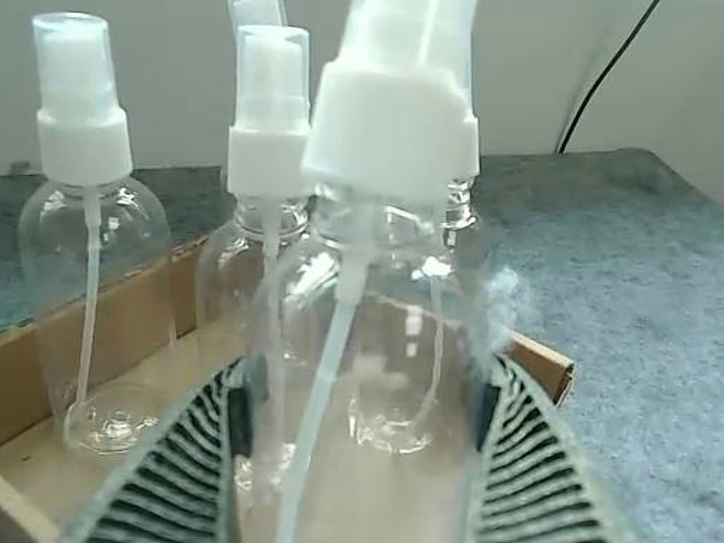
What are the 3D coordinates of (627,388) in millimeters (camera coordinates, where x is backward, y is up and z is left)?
(-283, -52, -118)

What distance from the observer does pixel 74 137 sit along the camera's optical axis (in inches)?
6.56

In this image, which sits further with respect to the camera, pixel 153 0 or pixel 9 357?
pixel 153 0

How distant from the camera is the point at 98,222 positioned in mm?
180

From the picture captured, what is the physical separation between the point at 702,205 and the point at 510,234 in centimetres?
17.9

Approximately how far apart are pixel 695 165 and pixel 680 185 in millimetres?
108

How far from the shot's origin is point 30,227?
0.595ft

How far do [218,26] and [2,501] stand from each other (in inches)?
11.67

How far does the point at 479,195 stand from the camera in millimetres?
437

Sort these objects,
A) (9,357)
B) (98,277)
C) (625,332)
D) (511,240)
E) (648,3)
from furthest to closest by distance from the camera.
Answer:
1. (648,3)
2. (511,240)
3. (625,332)
4. (9,357)
5. (98,277)

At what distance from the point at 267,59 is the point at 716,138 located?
1.806ft

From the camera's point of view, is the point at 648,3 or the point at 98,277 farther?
the point at 648,3

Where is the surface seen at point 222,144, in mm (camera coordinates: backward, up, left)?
(-421, 84, 92)

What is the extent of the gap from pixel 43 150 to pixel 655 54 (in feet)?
1.569

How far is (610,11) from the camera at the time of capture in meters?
0.462

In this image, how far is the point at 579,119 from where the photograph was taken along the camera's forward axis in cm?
51.0

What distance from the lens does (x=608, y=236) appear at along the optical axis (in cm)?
40.6

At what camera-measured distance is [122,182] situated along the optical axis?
180 mm

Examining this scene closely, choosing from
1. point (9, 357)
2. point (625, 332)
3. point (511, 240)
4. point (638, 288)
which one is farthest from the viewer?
point (511, 240)

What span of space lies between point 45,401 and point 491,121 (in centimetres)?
36.7

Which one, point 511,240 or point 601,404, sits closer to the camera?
point 601,404

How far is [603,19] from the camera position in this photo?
0.465 meters

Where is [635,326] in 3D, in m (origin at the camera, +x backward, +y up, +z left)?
(-0.324, -0.028, -0.141)
